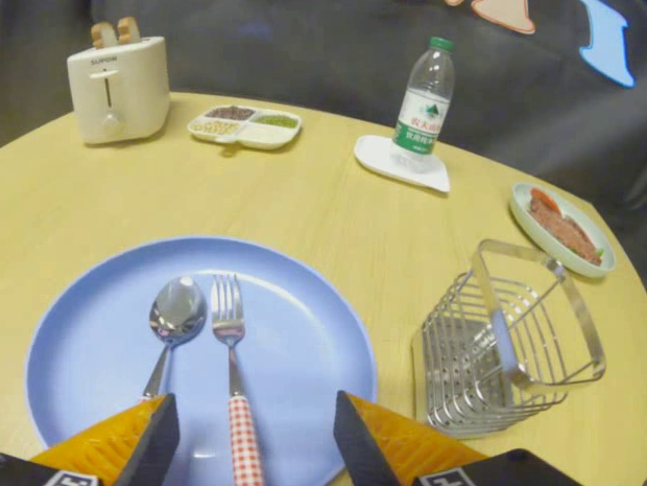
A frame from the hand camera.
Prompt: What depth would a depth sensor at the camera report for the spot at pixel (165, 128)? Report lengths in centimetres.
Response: 47.0 cm

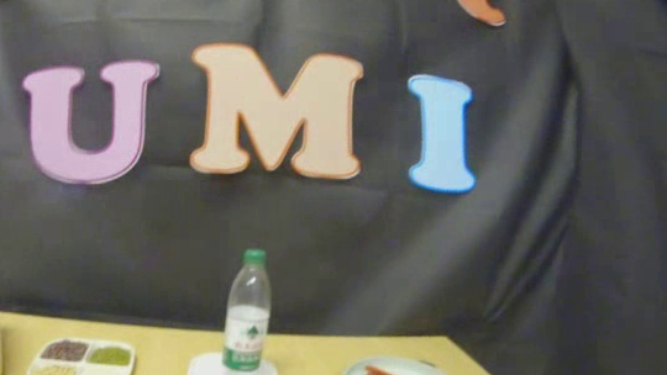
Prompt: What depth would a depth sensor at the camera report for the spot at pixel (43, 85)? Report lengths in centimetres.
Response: 68.3 cm

